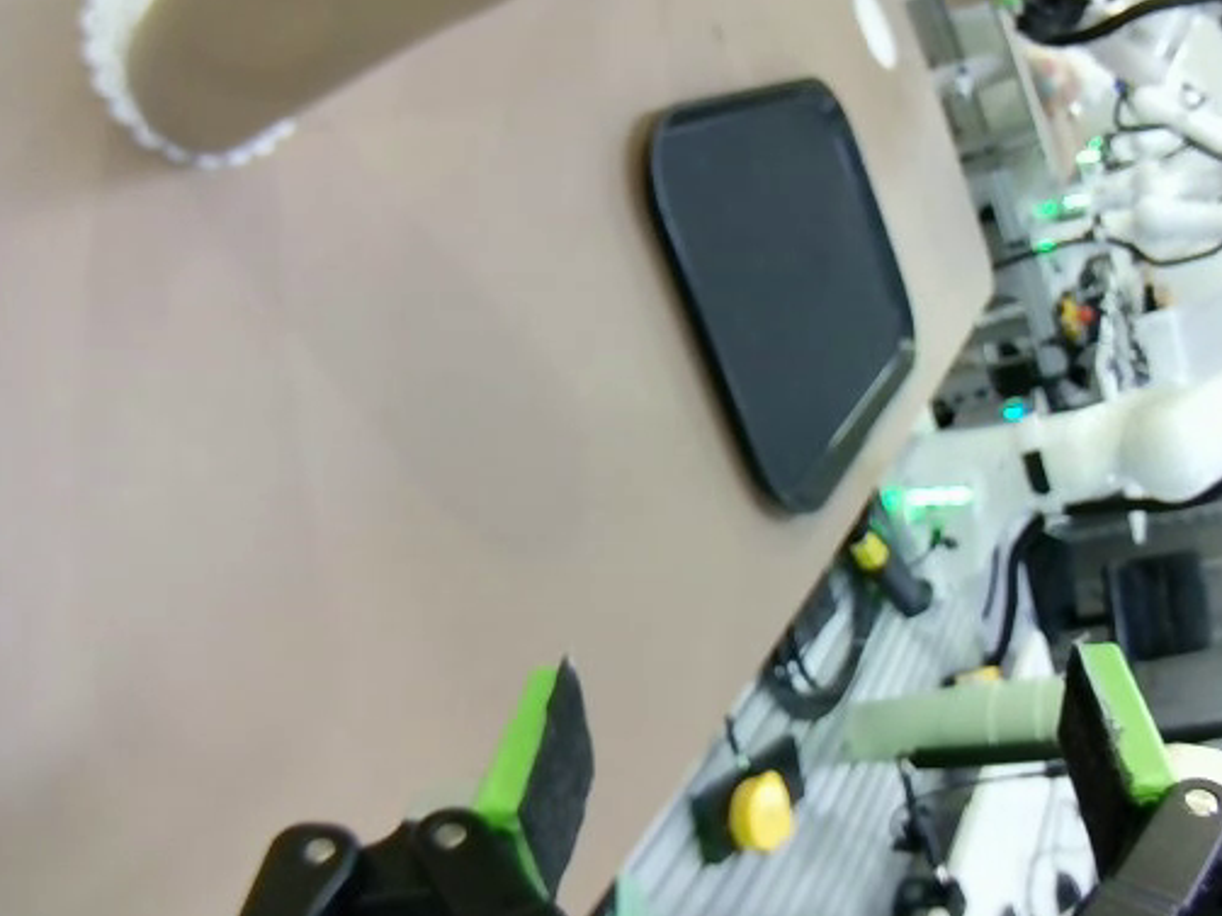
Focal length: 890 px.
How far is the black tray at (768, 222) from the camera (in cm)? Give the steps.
True size ≈ 26.3 cm
Opposite edges: (727, 98), (851, 461)
Size in pixels = √((851 − 727)² + (461 − 98)²) = 384 px
Distance from the camera = focal length × true size / size in pixels = 890 × 26.3 / 384 = 61.0 cm
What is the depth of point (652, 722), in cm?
39.9
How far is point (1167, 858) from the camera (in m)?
0.081
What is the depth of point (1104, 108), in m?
2.263
